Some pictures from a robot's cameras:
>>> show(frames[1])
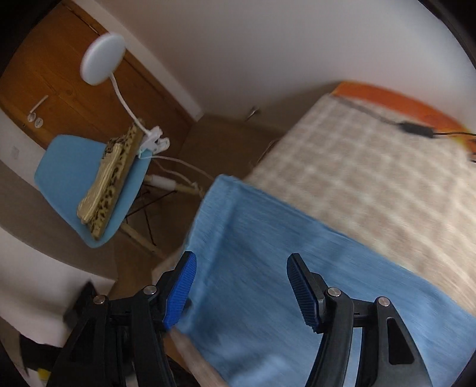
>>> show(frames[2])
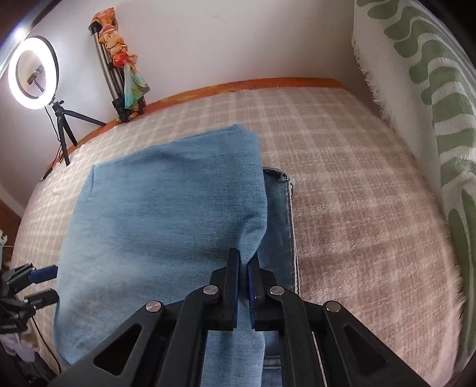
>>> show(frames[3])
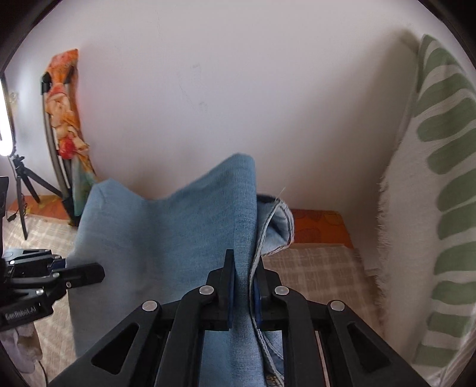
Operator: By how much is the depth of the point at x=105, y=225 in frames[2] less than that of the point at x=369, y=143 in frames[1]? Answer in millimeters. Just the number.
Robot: 50
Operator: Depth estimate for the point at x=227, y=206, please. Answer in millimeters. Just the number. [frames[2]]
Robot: 143
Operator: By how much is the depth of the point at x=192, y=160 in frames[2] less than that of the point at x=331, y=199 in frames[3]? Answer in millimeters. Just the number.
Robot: 135
